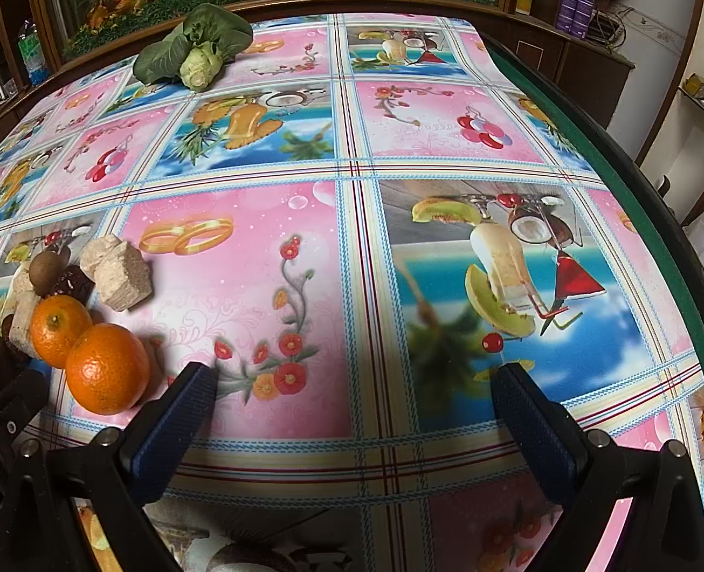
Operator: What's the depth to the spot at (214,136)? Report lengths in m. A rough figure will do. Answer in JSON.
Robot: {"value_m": 0.20}
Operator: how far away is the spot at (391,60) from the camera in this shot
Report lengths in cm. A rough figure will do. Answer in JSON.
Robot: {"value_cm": 29}
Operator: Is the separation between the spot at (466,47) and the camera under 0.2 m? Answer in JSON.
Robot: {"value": false}
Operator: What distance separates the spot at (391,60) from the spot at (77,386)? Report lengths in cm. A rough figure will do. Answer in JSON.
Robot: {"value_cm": 37}
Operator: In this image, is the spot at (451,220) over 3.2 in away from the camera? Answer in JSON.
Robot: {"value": true}
